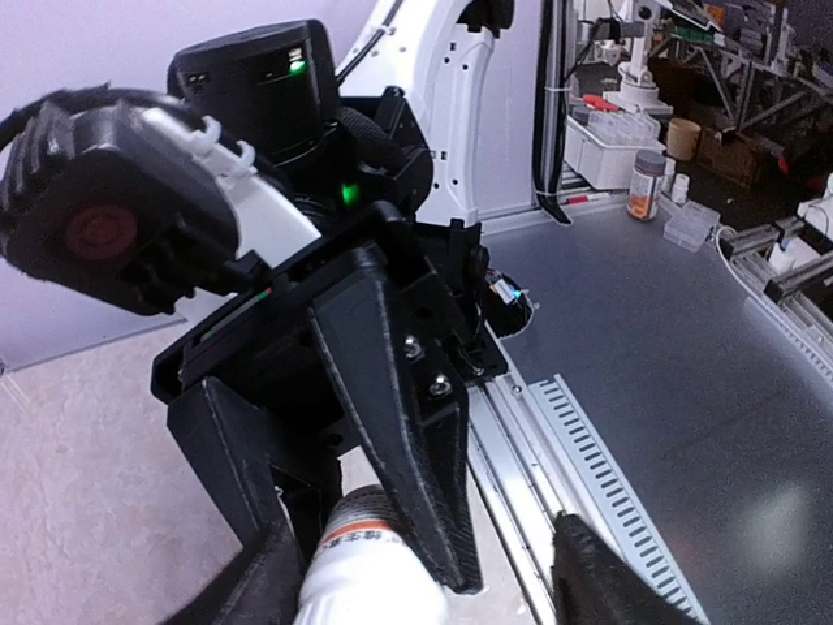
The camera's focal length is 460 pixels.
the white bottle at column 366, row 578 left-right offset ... 1.1 cm to the left
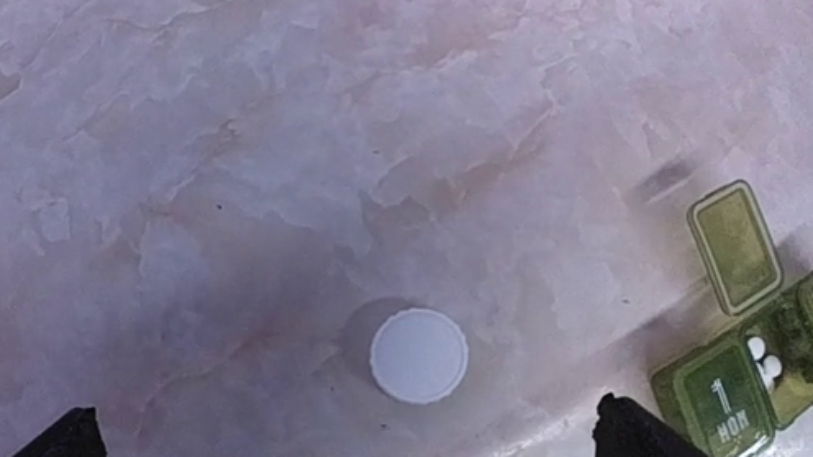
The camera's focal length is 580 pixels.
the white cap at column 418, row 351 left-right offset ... 2.2 cm to the right
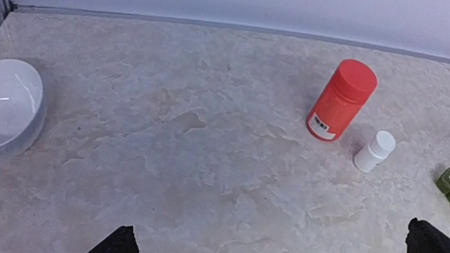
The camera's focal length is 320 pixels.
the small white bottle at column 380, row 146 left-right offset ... 13.5 cm to the right
